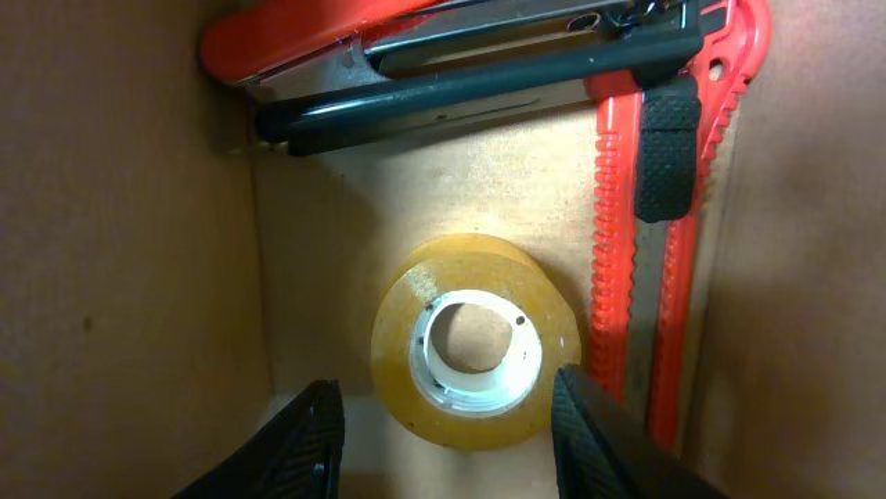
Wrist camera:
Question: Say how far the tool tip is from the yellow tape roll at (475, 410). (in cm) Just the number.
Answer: 2.3

